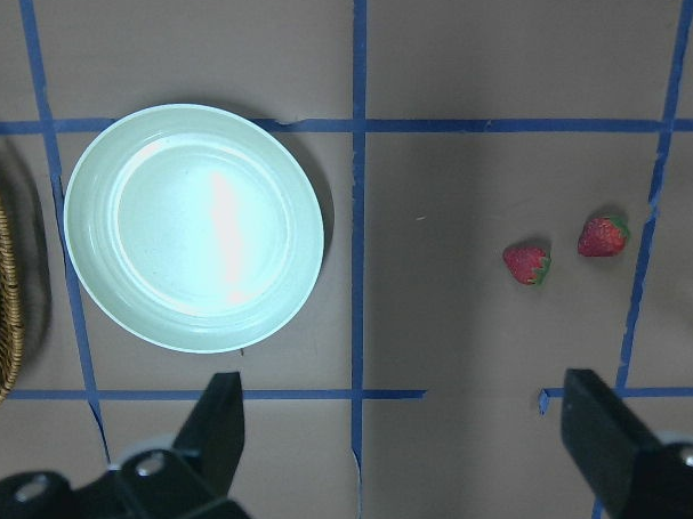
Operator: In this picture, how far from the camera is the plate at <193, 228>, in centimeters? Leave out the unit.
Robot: 43.2
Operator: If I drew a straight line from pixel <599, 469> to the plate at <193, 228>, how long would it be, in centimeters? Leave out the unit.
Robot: 36.7
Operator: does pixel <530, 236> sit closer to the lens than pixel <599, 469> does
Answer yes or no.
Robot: no
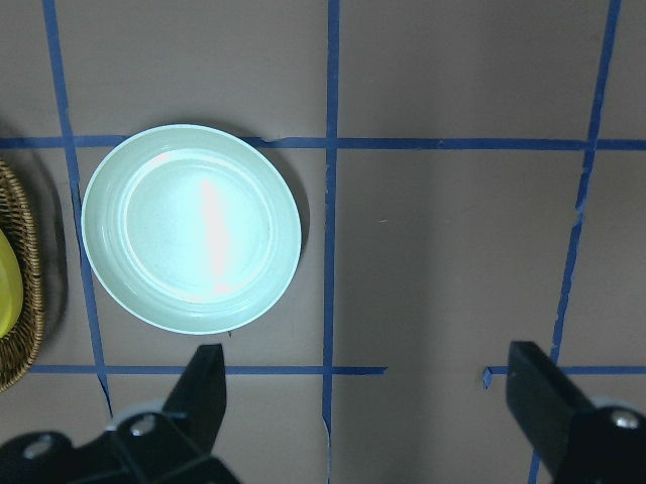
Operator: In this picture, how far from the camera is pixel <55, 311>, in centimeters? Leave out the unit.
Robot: 47.7
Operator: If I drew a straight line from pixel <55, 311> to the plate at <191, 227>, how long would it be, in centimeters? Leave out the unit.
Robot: 17.2
